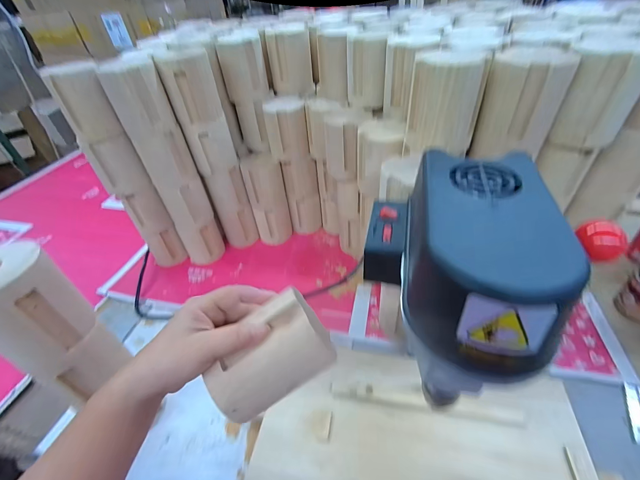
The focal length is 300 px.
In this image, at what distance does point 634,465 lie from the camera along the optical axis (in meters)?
0.365

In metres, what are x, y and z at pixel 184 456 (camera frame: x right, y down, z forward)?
(-0.180, 0.287, 0.403)

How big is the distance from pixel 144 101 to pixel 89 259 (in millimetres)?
599

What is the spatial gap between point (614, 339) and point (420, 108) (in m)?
0.489

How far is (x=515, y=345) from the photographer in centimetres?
15.2

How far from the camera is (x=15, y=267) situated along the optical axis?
0.891 ft

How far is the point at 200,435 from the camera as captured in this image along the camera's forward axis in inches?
16.57

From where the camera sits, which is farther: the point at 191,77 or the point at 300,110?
the point at 300,110

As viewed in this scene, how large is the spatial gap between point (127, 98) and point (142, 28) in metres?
2.251

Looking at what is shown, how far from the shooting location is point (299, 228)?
0.725 metres

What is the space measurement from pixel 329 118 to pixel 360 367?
39.0 centimetres

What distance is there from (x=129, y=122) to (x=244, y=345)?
0.435 meters

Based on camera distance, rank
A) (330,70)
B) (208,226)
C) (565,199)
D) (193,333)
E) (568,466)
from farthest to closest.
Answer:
(208,226)
(330,70)
(565,199)
(568,466)
(193,333)

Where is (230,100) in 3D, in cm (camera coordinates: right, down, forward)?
(-17.7, -27.5, 59.9)

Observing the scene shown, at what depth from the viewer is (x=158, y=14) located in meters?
2.114

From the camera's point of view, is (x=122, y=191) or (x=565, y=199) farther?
(x=122, y=191)

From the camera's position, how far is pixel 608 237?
199mm

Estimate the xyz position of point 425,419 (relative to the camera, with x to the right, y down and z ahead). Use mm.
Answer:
(131, 223, 378)

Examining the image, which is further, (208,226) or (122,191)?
(208,226)

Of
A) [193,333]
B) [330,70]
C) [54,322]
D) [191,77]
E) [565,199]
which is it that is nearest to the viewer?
[193,333]

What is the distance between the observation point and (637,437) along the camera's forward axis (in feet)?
1.256

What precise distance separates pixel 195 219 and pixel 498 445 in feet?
1.920

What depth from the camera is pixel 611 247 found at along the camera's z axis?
196 mm
